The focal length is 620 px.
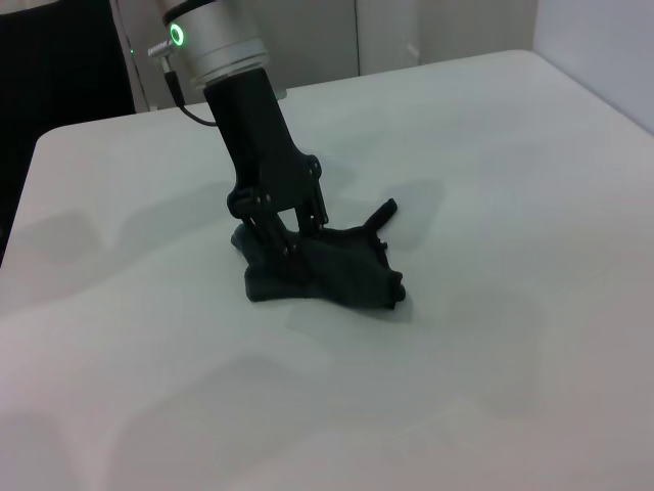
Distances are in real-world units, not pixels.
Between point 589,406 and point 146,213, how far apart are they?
14.97 inches

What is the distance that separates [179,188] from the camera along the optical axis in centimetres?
57.2

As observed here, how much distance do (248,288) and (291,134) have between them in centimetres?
24.6

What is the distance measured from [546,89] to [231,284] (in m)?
0.437

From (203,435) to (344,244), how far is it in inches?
6.89

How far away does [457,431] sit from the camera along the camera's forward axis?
1.170 ft

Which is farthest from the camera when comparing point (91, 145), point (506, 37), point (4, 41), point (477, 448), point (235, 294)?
point (4, 41)

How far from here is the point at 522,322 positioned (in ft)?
1.379

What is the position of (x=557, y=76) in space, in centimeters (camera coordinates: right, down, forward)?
(25.6, -19.6, 71.6)

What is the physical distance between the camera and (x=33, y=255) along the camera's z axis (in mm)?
505

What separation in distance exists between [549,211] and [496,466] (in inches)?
9.83

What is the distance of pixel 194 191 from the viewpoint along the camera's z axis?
1.857ft

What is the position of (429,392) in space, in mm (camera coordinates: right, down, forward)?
(58, 89, 379)

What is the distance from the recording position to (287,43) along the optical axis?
176.7 cm

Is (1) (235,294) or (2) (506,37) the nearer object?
(1) (235,294)

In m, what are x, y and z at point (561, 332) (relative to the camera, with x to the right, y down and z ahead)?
(0.150, 0.057, 0.411)

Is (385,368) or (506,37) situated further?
(506,37)

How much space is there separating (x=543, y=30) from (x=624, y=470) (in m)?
0.575

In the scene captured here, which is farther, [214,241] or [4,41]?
[4,41]

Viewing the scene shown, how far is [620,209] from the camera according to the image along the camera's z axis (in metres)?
0.514

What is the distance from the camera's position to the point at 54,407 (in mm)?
384

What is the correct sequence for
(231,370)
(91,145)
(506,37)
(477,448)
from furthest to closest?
(506,37)
(91,145)
(231,370)
(477,448)

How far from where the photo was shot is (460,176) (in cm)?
56.4
